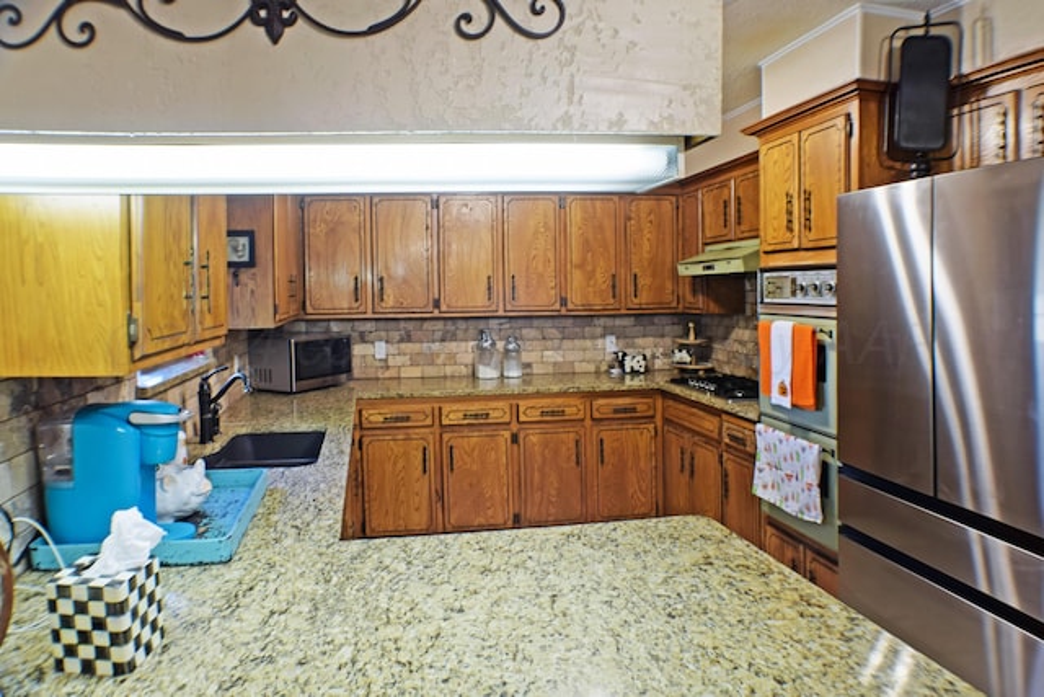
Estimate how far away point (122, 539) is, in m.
1.03
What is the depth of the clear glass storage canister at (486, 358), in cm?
423.4
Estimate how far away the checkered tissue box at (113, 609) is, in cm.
93.0
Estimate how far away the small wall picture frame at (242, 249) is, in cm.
320.9
